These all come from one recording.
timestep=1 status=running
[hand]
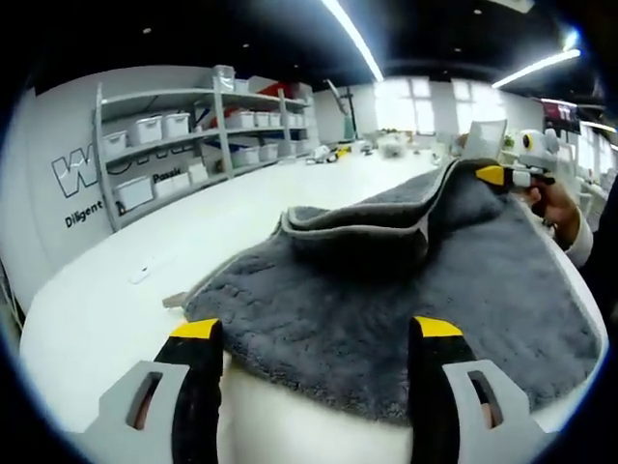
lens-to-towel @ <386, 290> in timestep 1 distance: 14.1 centimetres.
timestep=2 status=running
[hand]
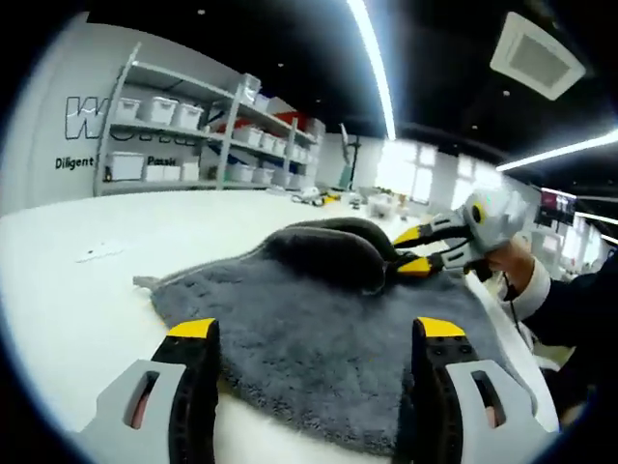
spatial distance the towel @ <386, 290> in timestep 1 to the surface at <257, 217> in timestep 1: 29.5 centimetres.
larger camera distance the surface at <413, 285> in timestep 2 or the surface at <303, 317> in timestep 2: The surface at <413, 285> in timestep 2.
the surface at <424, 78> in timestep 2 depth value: 223.0 centimetres.
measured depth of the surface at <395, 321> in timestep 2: 17.3 centimetres.
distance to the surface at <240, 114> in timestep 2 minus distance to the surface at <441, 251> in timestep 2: 245.0 centimetres.
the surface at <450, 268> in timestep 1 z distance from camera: 14.9 centimetres.
